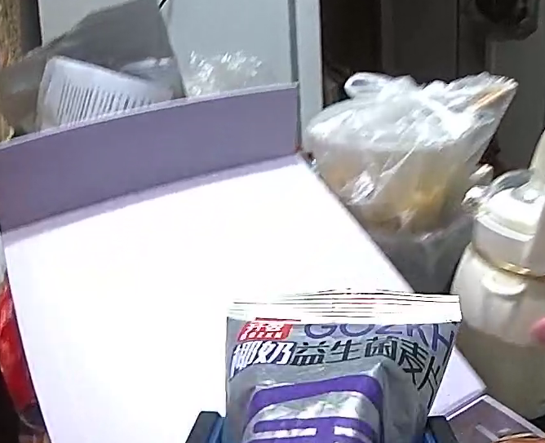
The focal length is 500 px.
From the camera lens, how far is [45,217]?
30.0 centimetres

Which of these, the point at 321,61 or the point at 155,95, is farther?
the point at 321,61

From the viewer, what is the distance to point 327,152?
373mm

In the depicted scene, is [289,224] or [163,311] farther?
[289,224]

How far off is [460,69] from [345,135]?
9.161ft

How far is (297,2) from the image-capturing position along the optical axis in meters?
0.853

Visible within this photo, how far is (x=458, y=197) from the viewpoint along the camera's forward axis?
0.402 meters

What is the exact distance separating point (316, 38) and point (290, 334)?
33.77 inches

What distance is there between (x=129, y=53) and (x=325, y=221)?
0.255 meters

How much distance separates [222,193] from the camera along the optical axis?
33.7cm

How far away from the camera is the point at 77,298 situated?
0.861ft

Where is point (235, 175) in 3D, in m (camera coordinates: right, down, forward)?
(-0.026, -0.032, 0.352)

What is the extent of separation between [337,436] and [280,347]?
3.3 centimetres

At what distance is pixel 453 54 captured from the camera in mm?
2855

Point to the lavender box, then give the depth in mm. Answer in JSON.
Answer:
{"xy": [157, 266], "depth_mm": 286}

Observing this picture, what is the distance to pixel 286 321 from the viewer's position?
115 mm

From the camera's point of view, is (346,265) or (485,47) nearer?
(346,265)

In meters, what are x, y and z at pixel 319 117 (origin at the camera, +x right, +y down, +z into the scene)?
(0.039, -0.090, 0.427)
